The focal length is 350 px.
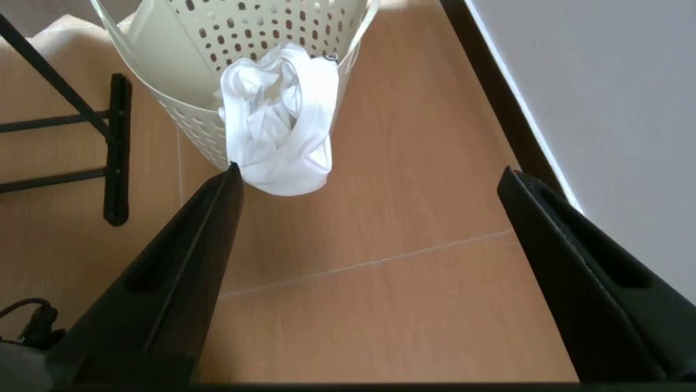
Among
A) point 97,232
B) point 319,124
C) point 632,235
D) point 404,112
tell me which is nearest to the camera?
point 319,124

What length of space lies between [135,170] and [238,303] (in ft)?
1.30

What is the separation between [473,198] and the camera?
0.79 metres

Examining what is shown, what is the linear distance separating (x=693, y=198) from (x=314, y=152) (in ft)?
1.82

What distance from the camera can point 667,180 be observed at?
539mm

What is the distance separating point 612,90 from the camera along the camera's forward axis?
1.975 ft

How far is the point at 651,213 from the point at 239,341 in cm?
75.3

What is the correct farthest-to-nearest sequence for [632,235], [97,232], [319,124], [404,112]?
[404,112] → [97,232] → [632,235] → [319,124]

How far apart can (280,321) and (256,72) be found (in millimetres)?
455

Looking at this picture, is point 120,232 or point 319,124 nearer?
point 319,124

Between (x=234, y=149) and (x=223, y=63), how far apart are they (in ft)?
1.42

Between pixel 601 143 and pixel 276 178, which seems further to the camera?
pixel 601 143

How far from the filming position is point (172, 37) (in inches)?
27.53

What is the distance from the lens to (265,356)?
2.142 ft

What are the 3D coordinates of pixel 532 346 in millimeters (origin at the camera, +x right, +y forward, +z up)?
(359, 665, -287)

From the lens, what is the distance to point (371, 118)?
2.852 feet

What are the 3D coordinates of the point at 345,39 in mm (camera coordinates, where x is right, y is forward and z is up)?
(1, 704, 315)

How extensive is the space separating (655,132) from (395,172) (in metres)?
0.46

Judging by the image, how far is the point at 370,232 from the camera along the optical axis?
0.76 metres

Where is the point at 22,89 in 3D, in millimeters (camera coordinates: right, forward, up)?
(-803, 867, 266)

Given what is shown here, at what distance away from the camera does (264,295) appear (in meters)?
0.70

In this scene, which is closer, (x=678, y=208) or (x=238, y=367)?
(x=678, y=208)

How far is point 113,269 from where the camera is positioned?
70.9 cm
